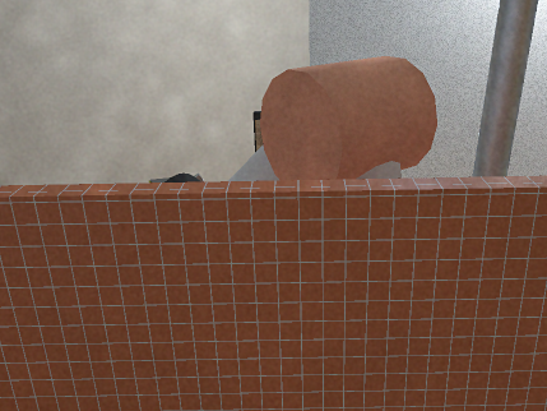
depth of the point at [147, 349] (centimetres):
36.7
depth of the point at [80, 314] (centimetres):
36.0
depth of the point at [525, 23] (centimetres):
80.7
